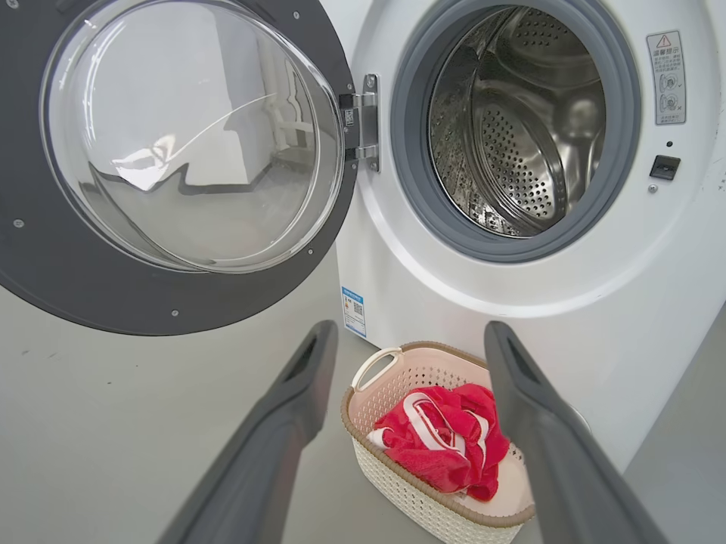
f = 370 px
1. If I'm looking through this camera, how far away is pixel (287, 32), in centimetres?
About 49.5 cm.
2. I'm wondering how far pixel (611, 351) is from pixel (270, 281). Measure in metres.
0.485 m
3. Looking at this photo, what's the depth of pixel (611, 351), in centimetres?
About 43.4 cm from the camera.
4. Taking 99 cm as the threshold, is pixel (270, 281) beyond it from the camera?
No.
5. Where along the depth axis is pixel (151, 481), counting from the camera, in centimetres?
The camera is 59.9 cm from pixel (151, 481).
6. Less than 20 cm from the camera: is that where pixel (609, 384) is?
No.
